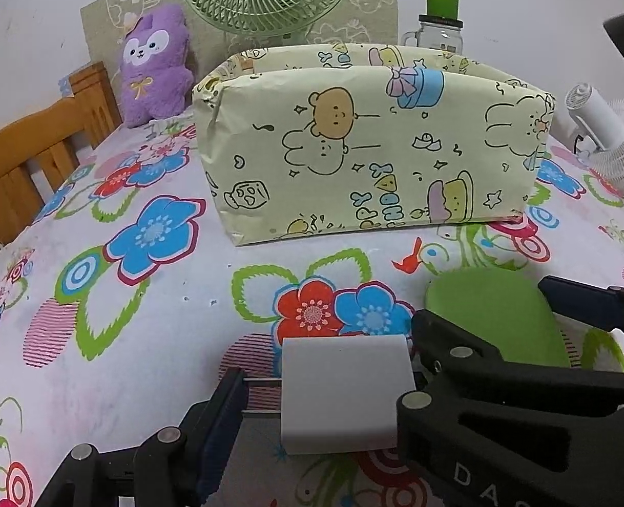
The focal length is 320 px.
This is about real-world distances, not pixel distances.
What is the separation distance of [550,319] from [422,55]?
0.244 meters

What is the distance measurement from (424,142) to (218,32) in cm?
52.5

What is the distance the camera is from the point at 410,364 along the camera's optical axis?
0.100m

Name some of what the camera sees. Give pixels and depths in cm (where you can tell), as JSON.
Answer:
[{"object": "white plug adapter", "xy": [342, 394], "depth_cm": 9.3}, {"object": "wooden chair", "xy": [12, 175]}, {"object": "purple plush toy", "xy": [155, 63], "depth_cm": 39.6}]

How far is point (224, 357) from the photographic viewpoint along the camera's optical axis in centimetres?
13.4

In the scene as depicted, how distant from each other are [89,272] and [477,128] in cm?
26.2

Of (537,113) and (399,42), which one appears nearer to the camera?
(537,113)

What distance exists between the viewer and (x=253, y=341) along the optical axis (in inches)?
5.51

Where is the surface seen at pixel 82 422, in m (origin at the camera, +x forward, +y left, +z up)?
(0.108, 0.116, -0.079)

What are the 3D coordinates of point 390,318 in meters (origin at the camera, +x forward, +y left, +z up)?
(0.143, -0.037, -0.030)

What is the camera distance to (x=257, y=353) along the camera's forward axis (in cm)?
13.5

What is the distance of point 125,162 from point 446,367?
1.311ft

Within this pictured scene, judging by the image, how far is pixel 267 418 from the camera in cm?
11.2

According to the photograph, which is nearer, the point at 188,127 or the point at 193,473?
the point at 193,473

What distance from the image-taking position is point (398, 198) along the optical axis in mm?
169

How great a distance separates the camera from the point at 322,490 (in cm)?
9.0

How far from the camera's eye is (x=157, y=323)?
0.495 ft

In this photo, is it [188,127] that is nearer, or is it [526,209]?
[526,209]
